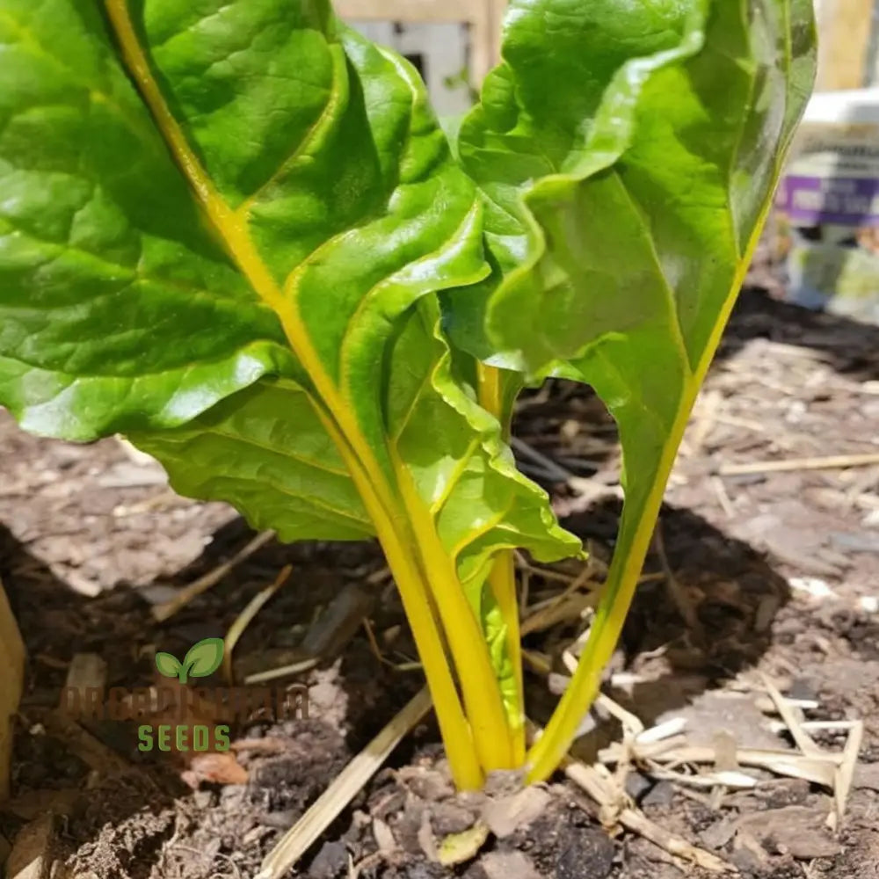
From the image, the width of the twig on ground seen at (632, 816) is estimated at 0.7 cm.
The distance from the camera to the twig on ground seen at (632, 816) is 48.6 cm.
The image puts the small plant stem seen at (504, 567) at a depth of 47.3 cm.
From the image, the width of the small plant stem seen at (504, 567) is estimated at 0.7 cm.
